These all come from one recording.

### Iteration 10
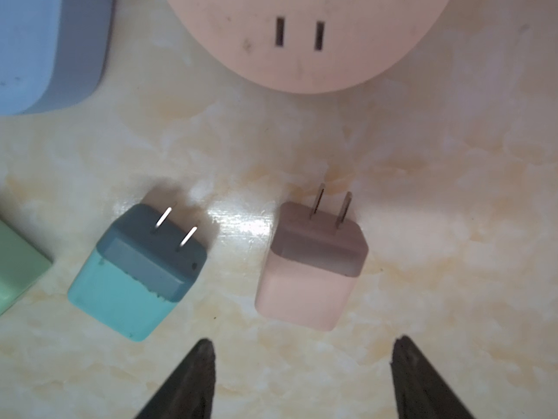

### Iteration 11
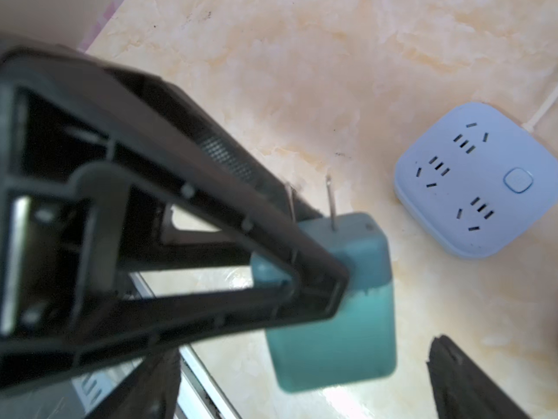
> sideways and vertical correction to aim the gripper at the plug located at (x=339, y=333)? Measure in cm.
right 1.2 centimeters, up 1.3 centimeters
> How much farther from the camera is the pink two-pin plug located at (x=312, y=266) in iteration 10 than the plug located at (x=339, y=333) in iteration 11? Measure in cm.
3.6 centimeters
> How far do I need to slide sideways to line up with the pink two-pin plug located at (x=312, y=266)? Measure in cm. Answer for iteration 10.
right 0.6 centimeters
